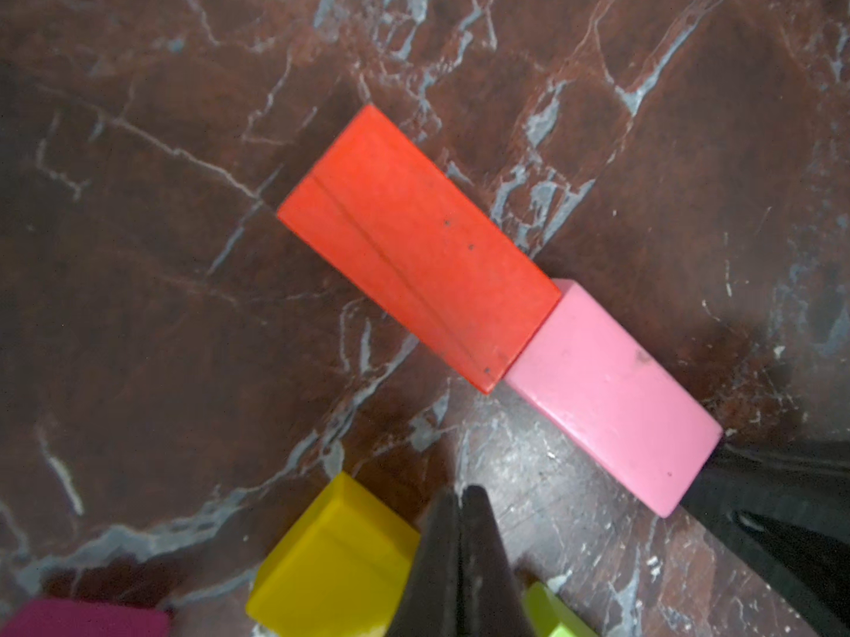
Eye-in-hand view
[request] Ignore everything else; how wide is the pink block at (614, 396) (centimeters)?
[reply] Around 2.8cm, I'd say.
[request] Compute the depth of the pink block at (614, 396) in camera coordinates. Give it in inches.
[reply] It's roughly 3.9in from the lens.
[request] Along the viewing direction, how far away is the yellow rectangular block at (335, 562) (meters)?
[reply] That's 0.087m.
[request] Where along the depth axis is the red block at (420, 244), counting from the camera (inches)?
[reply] It's 3.4in away.
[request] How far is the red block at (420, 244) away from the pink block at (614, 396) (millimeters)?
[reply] About 60mm apart.
